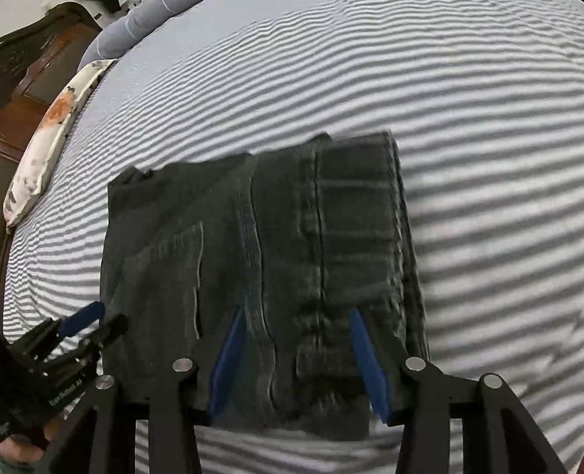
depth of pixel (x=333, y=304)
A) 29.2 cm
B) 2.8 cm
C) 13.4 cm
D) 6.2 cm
C) 13.4 cm
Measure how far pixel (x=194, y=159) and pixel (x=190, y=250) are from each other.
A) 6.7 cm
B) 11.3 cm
B) 11.3 cm
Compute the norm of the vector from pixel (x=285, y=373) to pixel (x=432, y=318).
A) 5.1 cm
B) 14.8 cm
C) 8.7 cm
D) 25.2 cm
C) 8.7 cm
